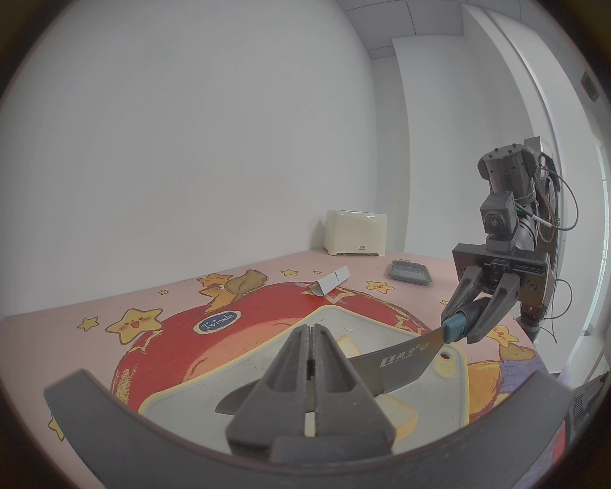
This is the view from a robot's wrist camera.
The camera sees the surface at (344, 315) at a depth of 21.4 centimeters.
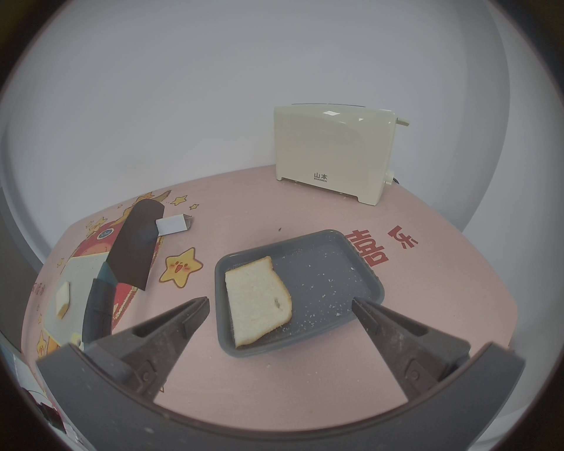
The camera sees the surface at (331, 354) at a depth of 15.6 centimeters.
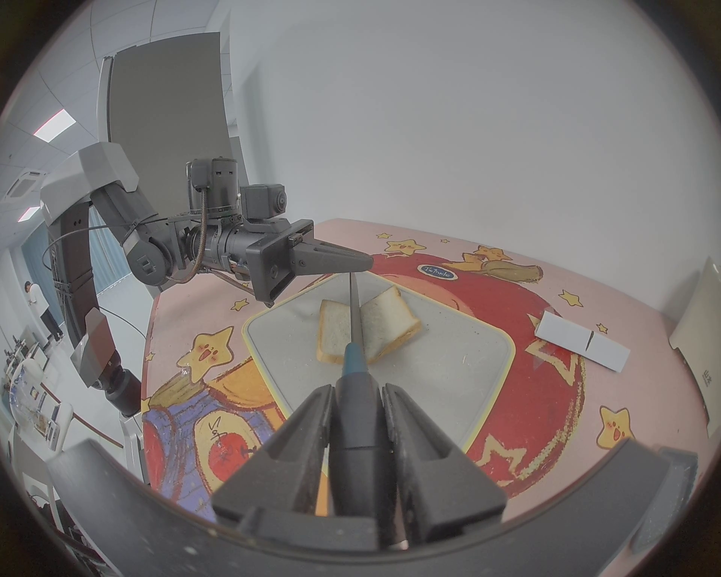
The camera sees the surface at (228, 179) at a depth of 15.6 centimeters.
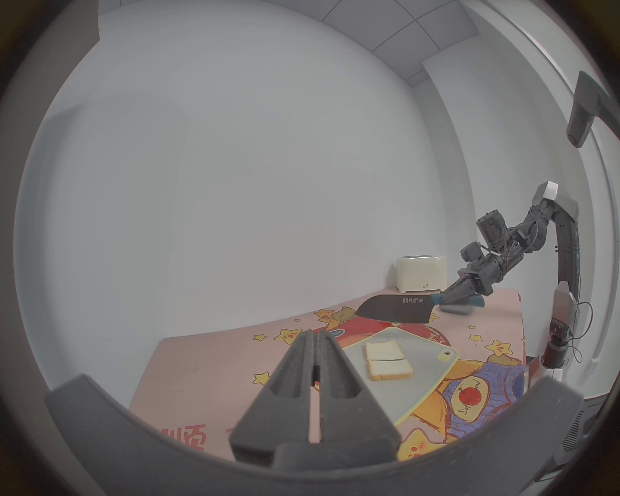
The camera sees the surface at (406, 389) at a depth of 18.9 centimeters.
